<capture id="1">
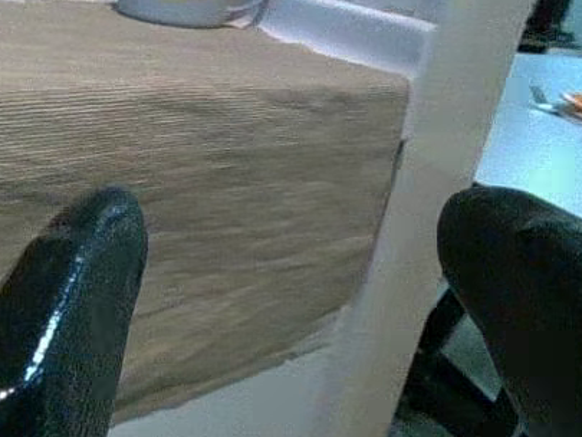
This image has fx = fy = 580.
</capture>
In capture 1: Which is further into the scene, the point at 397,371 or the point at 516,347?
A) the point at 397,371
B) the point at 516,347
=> A) the point at 397,371
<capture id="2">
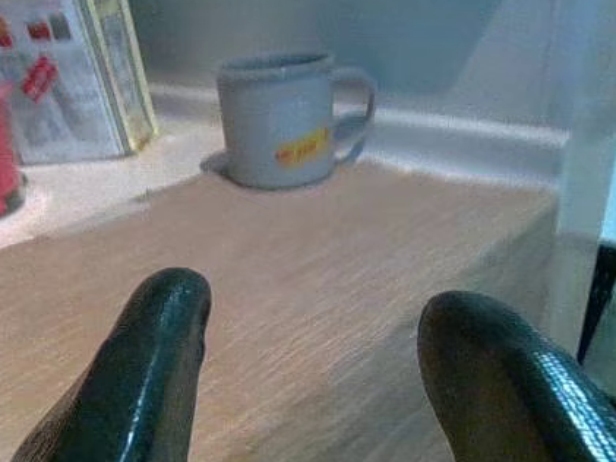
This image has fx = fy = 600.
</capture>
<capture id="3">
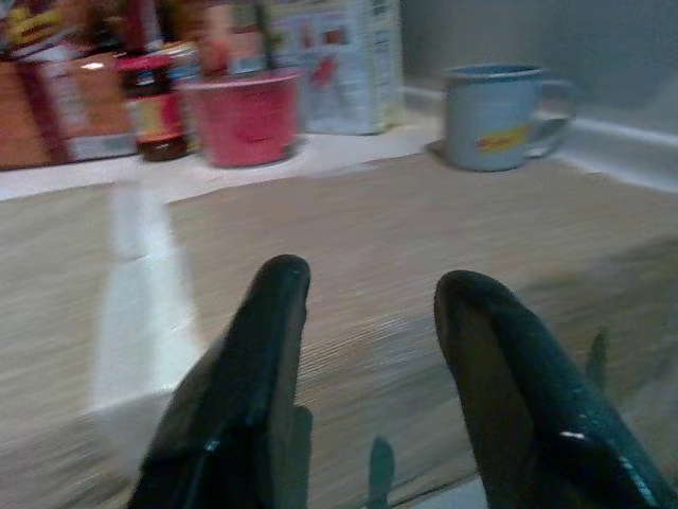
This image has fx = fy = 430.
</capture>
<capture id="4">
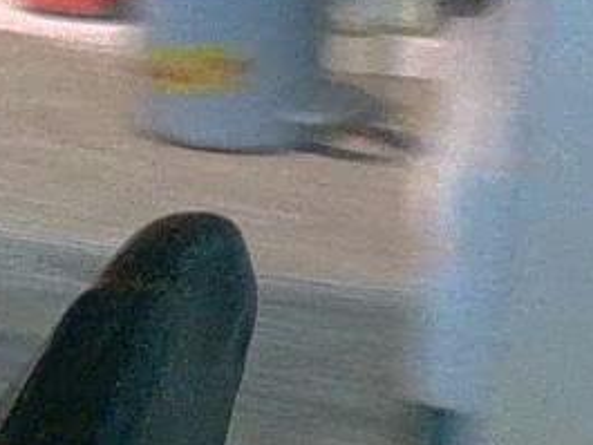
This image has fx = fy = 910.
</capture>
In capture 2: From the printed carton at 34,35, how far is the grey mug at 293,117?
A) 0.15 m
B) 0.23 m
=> B) 0.23 m
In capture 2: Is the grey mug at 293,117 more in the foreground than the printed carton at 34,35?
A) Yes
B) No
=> A) Yes
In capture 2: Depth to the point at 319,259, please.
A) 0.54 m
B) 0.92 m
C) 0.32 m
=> C) 0.32 m
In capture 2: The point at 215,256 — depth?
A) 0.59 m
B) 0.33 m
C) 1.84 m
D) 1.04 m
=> B) 0.33 m
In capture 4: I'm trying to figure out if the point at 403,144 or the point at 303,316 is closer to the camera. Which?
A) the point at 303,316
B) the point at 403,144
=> A) the point at 303,316
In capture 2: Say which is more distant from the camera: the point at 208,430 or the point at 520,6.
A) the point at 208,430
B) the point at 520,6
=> B) the point at 520,6
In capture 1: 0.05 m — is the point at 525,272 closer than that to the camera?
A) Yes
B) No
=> B) No
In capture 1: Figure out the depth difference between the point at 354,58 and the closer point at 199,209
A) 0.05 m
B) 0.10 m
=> B) 0.10 m
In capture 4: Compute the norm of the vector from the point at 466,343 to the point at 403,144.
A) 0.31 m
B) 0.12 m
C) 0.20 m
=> B) 0.12 m
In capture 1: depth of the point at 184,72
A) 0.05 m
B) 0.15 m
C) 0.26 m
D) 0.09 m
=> C) 0.26 m
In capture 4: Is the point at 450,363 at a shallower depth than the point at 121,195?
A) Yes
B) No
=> A) Yes
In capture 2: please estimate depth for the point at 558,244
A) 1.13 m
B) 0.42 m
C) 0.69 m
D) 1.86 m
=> B) 0.42 m
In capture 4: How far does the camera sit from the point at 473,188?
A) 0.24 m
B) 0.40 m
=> A) 0.24 m
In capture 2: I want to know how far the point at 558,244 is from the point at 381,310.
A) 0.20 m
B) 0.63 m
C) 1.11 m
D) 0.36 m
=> A) 0.20 m
